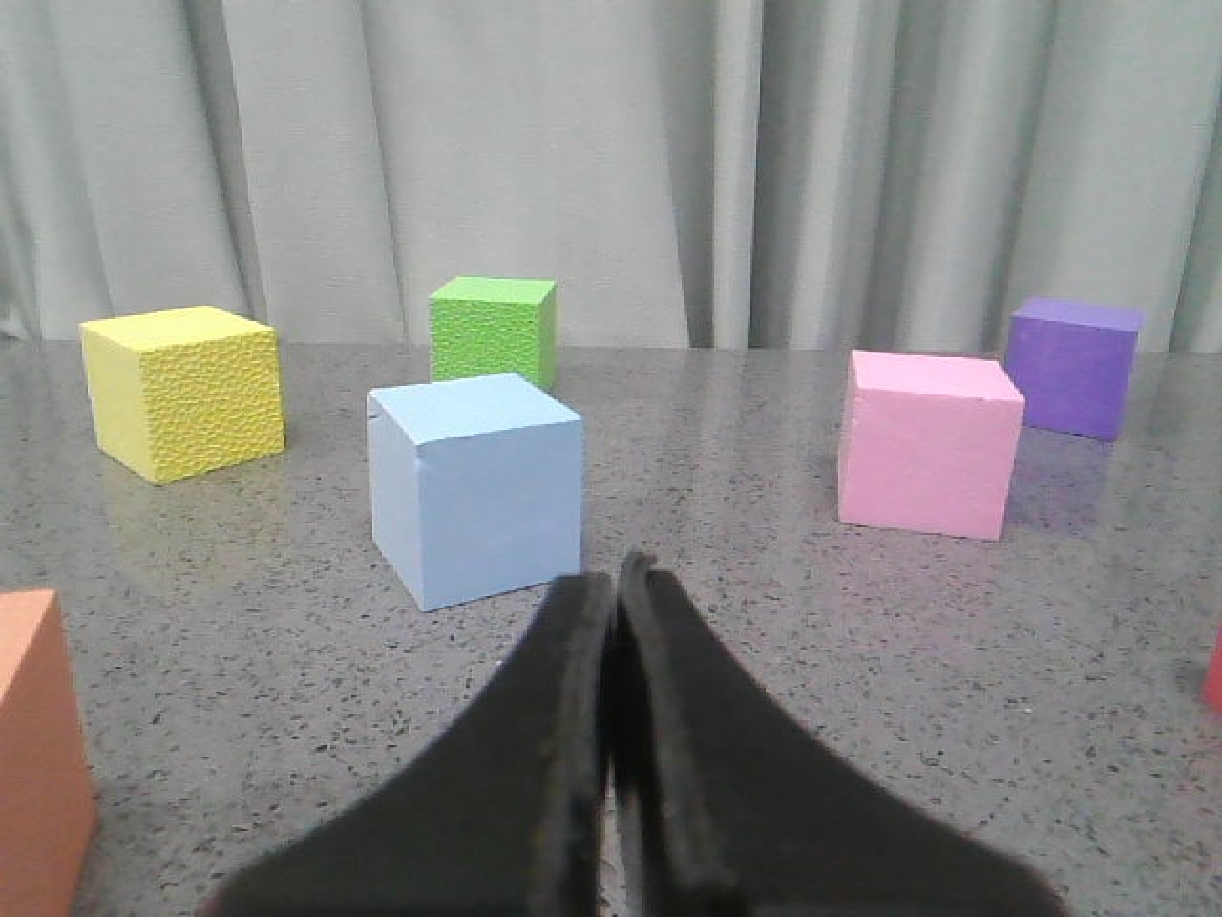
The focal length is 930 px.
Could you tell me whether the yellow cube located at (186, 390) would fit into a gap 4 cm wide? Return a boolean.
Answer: false
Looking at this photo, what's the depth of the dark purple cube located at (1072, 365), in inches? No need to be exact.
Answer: 19 in
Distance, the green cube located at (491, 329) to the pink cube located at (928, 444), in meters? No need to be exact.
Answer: 0.24 m
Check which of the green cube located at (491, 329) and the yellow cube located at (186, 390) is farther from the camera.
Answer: the green cube
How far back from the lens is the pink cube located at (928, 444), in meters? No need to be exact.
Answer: 0.37 m
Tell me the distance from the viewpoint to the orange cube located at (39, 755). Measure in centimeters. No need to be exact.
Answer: 18 cm
